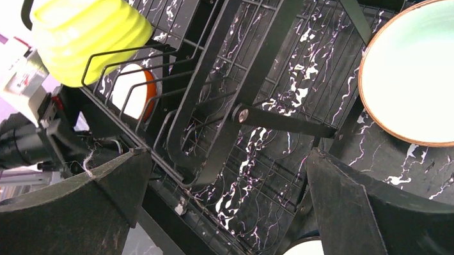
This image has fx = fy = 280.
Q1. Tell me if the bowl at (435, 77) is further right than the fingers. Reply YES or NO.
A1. YES

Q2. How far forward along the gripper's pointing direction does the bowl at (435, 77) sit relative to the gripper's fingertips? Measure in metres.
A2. About 0.083 metres

